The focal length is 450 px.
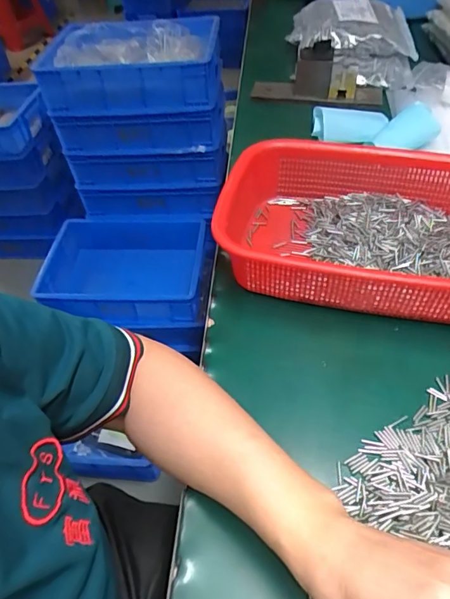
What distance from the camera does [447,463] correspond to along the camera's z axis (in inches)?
13.28

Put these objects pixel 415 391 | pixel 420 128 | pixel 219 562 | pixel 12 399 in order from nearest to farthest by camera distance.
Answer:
1. pixel 12 399
2. pixel 219 562
3. pixel 415 391
4. pixel 420 128

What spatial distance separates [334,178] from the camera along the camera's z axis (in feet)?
1.805

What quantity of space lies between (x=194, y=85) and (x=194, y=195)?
11.31 inches

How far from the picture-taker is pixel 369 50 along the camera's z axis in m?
0.766

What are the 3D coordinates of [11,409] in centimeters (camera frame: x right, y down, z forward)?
(-12.0, 6.2, 25.3)

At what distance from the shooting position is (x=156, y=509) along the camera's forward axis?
0.523 m

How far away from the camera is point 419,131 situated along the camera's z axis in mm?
635

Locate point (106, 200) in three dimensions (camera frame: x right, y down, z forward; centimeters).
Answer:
(-32.5, -27.2, 123.7)

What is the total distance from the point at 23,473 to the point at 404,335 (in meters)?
0.334

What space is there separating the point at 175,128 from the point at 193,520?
950 mm

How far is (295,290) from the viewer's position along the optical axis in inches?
17.32

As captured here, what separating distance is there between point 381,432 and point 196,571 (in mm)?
172

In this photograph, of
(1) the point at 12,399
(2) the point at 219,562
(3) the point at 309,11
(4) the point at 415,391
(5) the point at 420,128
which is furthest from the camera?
(3) the point at 309,11

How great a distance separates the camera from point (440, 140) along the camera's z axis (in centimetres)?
63.4

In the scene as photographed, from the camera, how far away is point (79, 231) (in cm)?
128.3

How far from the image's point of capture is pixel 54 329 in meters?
0.305

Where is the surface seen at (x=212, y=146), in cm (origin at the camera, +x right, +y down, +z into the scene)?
(-3.1, -38.0, 111.9)

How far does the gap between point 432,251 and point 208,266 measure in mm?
894

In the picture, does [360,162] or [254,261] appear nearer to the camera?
[254,261]

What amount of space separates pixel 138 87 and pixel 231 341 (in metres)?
0.823

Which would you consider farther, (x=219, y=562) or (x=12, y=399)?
(x=219, y=562)

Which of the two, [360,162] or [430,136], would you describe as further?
[430,136]
